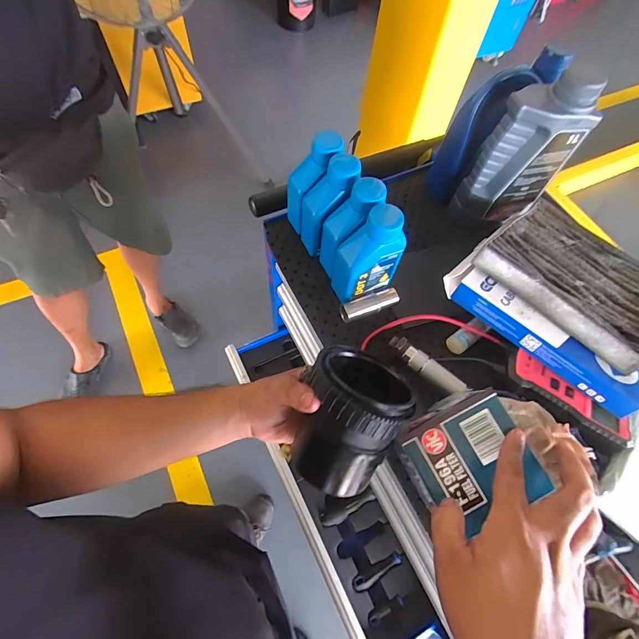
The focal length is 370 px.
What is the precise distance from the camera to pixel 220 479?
127.1 centimetres

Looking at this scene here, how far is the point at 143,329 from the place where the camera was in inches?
59.32

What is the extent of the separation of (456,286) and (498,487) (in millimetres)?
258

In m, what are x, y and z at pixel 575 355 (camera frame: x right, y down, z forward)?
(0.297, 0.042, 0.428)

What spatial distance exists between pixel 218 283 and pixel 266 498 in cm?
91.2

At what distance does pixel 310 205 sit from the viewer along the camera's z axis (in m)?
0.481

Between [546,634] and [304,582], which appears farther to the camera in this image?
[304,582]

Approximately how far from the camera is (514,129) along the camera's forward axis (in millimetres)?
469

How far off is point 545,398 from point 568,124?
337 mm

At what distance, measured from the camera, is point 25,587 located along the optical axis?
193mm

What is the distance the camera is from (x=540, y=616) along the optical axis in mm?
221

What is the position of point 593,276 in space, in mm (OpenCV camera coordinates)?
(359, -57, 485)

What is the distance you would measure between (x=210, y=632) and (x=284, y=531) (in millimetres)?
1039

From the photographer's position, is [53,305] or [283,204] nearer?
[283,204]

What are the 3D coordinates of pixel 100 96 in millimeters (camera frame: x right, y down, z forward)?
(-462, -471, 780)

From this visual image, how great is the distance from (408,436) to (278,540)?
111.2 cm

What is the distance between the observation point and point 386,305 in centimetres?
50.1

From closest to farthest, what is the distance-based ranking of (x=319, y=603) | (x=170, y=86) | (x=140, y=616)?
(x=140, y=616), (x=319, y=603), (x=170, y=86)

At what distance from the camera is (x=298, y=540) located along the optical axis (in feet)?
3.998

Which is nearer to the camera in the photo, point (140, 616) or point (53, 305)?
point (140, 616)

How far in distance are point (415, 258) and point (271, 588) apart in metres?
0.495

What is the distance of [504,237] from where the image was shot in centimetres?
48.0

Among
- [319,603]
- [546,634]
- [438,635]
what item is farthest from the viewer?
[319,603]
